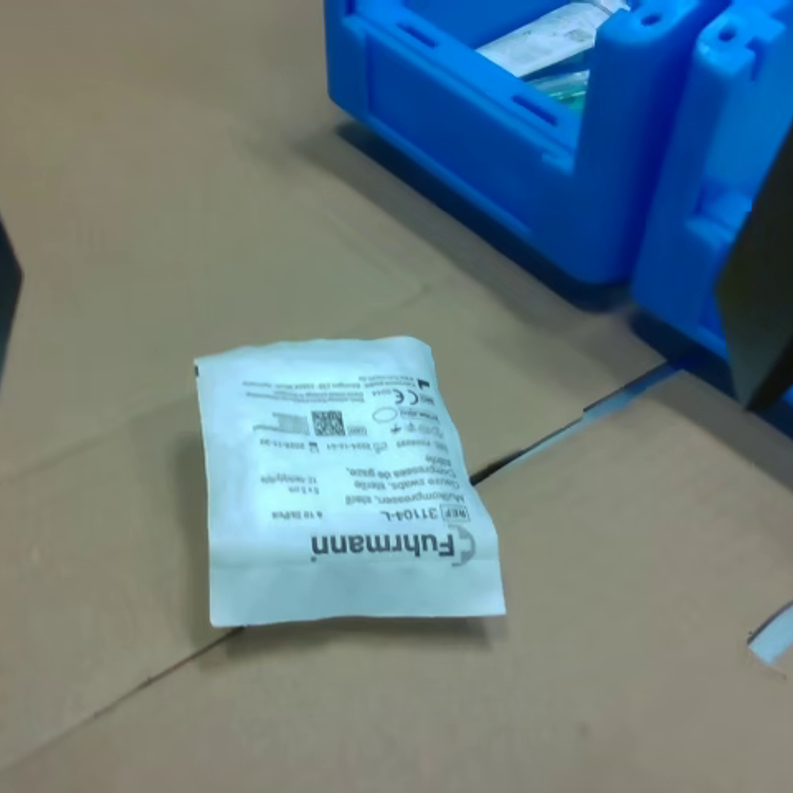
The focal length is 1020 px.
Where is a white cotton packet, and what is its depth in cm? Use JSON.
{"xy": [346, 511], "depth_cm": 24.9}
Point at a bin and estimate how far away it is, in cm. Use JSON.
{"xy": [565, 177], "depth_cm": 33.2}
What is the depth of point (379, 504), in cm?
25.3
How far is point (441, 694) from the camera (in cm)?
24.5
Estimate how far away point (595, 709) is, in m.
0.247
